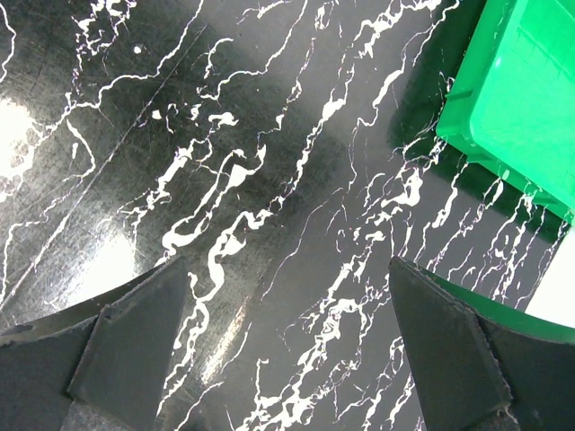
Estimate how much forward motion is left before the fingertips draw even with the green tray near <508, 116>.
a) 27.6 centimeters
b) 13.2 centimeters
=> a)
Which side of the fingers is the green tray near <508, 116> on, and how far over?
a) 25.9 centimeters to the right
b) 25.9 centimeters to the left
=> a)
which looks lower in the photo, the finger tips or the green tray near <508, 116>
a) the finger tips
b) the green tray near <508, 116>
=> a)
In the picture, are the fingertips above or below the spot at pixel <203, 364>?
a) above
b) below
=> a)
